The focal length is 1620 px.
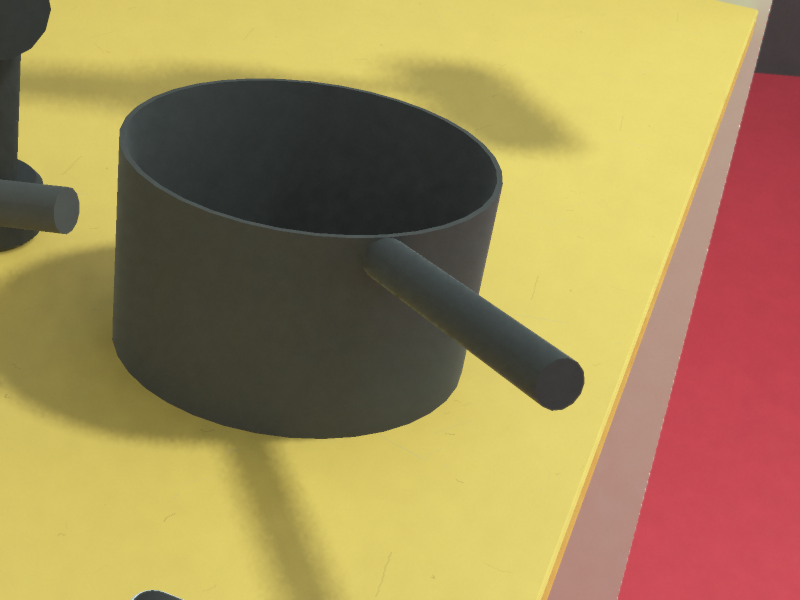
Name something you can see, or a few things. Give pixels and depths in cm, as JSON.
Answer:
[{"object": "pot", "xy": [303, 295], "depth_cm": 77.0}]

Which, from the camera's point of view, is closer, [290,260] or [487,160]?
[290,260]

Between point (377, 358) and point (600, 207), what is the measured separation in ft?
1.191

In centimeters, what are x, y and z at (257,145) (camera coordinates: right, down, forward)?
(-8.3, -9.0, 93.8)

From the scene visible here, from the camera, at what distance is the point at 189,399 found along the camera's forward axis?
814 mm

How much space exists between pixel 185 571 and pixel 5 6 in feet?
1.125

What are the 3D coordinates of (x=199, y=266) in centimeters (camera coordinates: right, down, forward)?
(-9.6, -1.6, 77.6)

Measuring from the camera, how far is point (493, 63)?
1.348 m

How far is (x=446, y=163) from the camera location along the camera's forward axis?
0.910 metres

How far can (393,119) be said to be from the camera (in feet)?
3.039

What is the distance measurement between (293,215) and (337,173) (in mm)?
38

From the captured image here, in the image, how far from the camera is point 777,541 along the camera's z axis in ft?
7.612

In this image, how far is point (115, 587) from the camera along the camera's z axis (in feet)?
2.266

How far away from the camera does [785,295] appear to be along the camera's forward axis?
9.965 ft

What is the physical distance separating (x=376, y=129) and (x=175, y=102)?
11.8 centimetres

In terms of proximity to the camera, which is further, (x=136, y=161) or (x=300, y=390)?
(x=136, y=161)

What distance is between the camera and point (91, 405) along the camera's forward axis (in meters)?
0.811

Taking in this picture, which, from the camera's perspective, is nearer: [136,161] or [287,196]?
[136,161]
